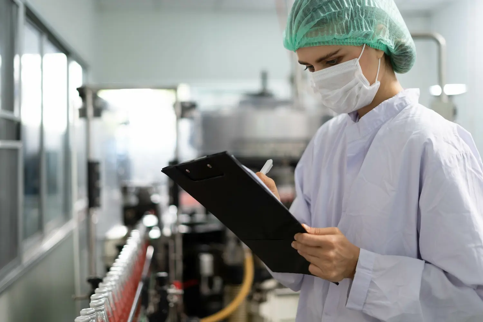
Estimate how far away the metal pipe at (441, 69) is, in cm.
165.6
